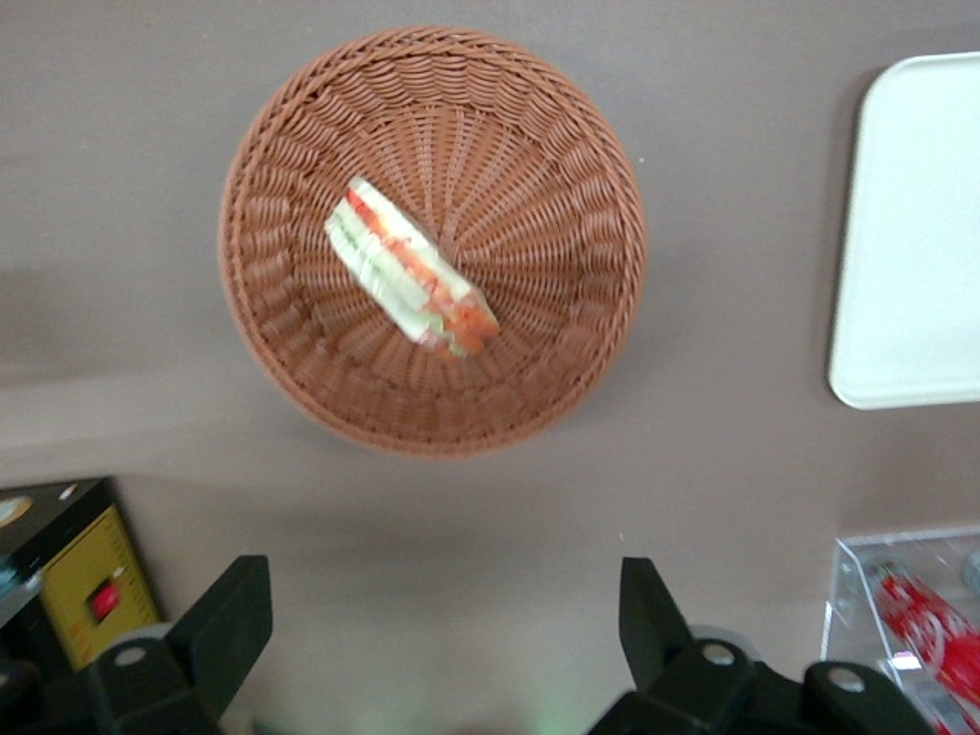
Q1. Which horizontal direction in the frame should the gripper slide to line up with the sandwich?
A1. Left

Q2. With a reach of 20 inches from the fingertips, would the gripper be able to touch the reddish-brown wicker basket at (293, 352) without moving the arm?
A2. Yes

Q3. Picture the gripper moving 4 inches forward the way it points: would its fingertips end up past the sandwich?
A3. No

